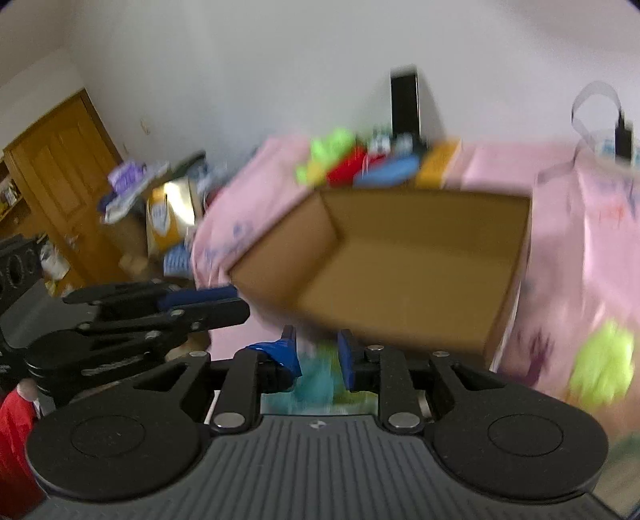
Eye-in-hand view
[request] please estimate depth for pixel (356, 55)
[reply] Pixel (356, 55) sits 58.5 cm from the camera.
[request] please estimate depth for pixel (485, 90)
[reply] Seen from the camera, pixel (485, 90) lies at a depth of 47.3 cm.
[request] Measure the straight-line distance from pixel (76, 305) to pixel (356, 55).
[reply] In the real scene, pixel (76, 305) and pixel (356, 55) are separated by 72.2 cm, point to point.
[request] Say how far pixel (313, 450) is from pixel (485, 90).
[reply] distance from pixel (313, 450) to pixel (485, 90) is roughly 67.2 cm
